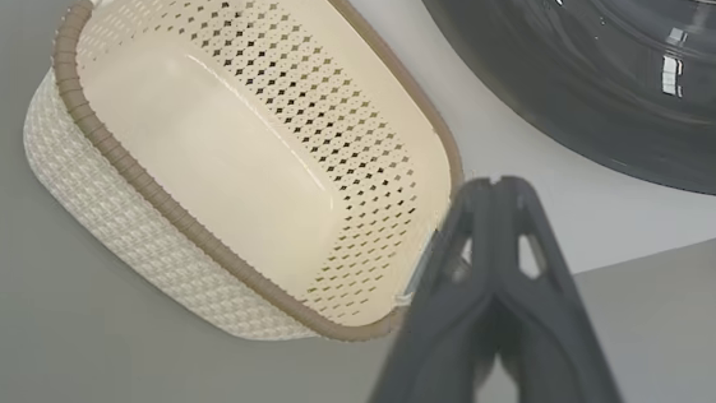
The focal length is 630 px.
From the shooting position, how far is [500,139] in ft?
1.754

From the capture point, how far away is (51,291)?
45.1 centimetres

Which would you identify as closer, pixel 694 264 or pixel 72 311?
pixel 72 311

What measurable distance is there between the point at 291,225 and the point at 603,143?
0.910 ft

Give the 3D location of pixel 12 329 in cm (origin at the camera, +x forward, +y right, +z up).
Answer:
(43.3, -19.6, -7.1)

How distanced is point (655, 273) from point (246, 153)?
2.530 feet

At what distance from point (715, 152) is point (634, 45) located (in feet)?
0.311

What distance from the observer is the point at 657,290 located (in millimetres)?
1010

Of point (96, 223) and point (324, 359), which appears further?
point (324, 359)

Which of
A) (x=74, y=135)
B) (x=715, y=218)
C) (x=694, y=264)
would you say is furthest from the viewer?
(x=694, y=264)

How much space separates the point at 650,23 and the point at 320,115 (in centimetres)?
29.6

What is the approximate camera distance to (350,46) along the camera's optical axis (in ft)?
1.704

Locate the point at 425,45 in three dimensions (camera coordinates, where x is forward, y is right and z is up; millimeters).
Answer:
(501, 53, 126)

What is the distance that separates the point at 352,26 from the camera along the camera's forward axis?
19.93 inches

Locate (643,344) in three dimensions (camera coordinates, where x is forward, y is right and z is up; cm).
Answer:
(92.2, 42.6, -22.3)

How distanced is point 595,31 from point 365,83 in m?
0.207

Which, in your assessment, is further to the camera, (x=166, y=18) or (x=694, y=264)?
(x=694, y=264)

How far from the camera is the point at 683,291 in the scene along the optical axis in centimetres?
107.8

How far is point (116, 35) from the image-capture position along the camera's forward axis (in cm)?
47.7

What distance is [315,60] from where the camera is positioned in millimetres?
539

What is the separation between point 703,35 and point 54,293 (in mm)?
459

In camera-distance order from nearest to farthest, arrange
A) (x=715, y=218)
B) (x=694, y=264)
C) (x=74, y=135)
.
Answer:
(x=74, y=135), (x=715, y=218), (x=694, y=264)

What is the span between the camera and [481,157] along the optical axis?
559 mm
